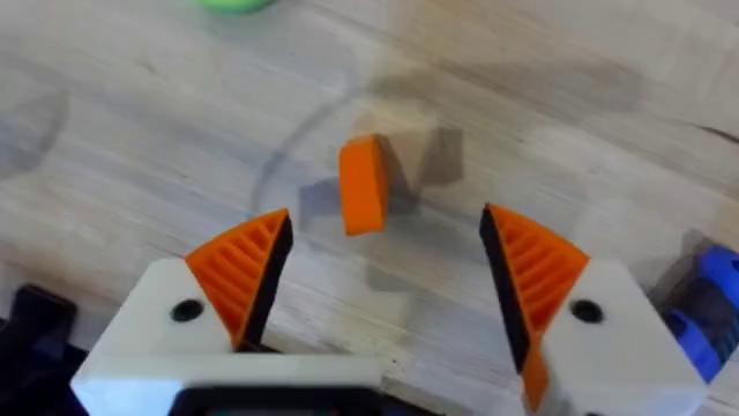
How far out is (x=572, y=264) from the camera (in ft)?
0.467

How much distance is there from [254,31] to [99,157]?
144 mm

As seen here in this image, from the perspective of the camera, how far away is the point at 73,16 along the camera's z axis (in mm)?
279

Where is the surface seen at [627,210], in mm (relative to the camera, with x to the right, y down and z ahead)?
(175, 6, 293)

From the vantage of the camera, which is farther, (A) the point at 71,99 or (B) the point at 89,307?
(B) the point at 89,307

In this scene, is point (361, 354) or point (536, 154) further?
point (361, 354)

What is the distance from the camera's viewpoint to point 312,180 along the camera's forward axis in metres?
0.298

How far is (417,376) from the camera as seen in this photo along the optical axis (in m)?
0.335

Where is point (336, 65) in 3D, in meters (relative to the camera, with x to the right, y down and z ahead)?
(-0.025, -0.090, 0.278)

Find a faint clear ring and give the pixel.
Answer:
[312,150]

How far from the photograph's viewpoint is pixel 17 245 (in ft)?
1.056

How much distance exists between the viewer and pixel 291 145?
29.3 cm

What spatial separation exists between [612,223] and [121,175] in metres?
0.350

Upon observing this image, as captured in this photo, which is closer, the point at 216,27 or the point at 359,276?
the point at 216,27

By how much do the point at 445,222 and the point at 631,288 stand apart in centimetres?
17.6

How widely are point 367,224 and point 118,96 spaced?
20.8cm

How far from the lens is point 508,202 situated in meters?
0.295

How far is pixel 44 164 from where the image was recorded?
304 mm
